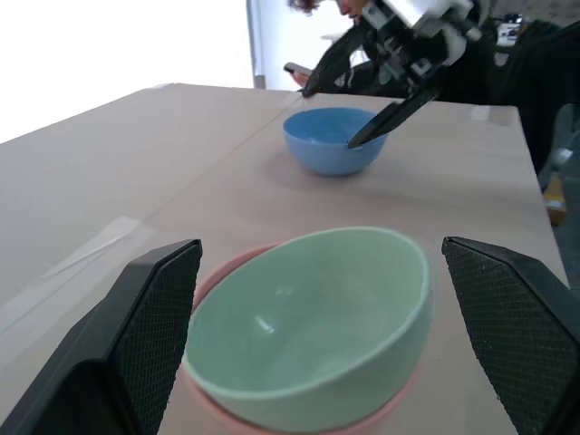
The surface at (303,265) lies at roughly 24.5 cm from the camera.
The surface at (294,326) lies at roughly 23.6 cm from the camera.
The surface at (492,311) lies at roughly 7.8 cm from the camera.
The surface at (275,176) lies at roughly 46.4 cm from the camera.
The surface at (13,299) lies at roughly 31.3 cm from the camera.
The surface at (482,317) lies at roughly 8.2 cm from the camera.
